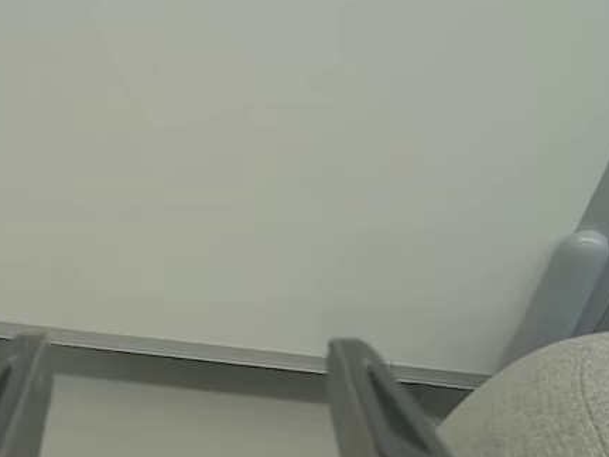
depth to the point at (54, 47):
47 centimeters.
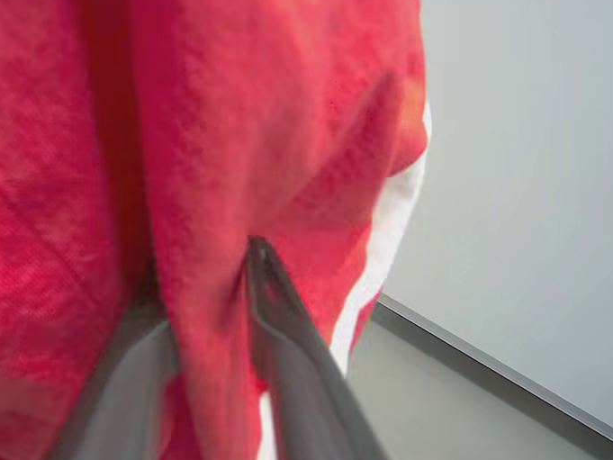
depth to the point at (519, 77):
50 centimeters.
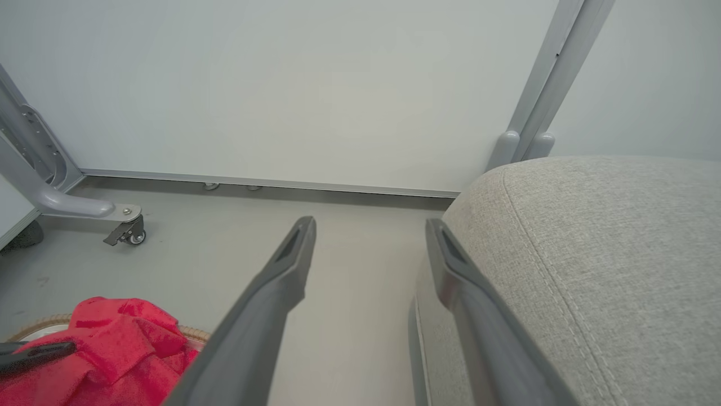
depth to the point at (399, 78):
46 centimeters.
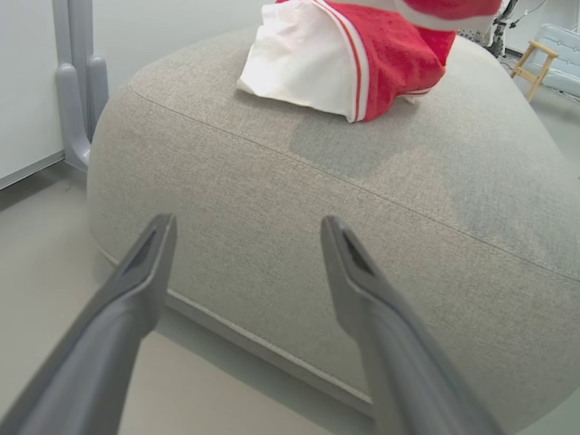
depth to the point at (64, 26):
51 centimeters.
